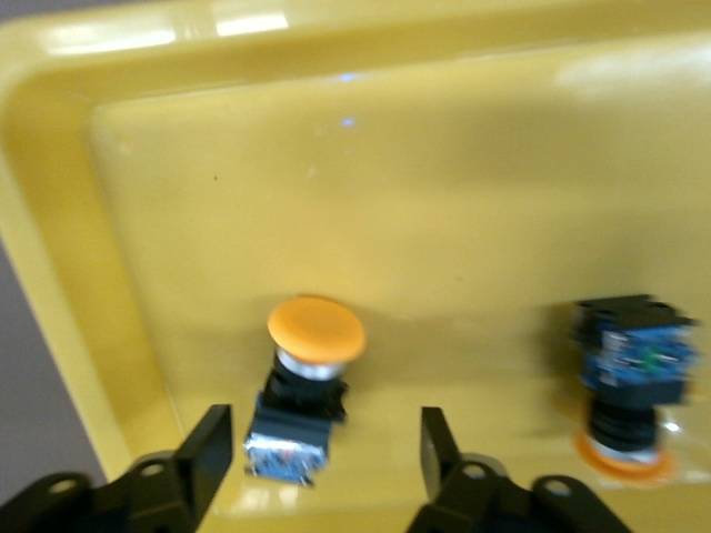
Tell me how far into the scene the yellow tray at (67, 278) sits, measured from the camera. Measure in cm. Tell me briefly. Depth: 15.8 cm.
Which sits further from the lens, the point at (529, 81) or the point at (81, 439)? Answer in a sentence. The farther one is the point at (81, 439).
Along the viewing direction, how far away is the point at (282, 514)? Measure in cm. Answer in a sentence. I'd estimate 23.5 cm.
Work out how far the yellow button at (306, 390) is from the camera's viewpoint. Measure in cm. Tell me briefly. 17.6 cm.
